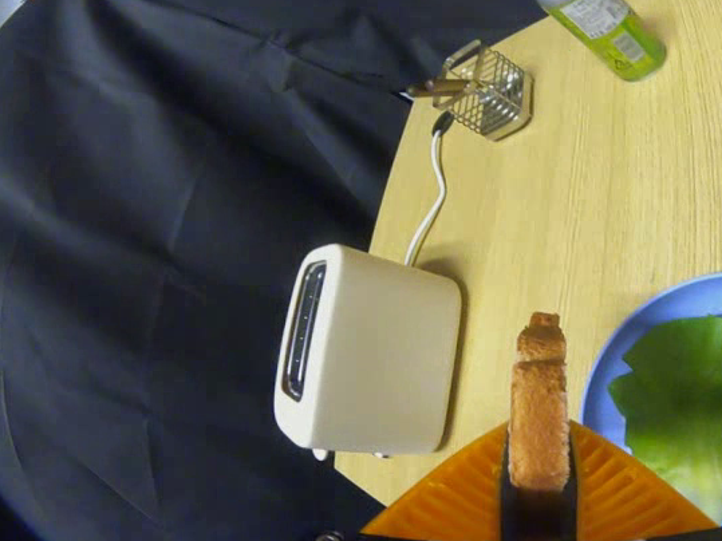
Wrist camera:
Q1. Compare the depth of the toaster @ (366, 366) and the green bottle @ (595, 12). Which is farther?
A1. toaster

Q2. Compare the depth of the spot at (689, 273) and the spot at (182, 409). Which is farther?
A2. spot at (182, 409)

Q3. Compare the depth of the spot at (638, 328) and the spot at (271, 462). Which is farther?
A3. spot at (271, 462)

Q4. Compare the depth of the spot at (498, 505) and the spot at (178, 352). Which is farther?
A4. spot at (178, 352)

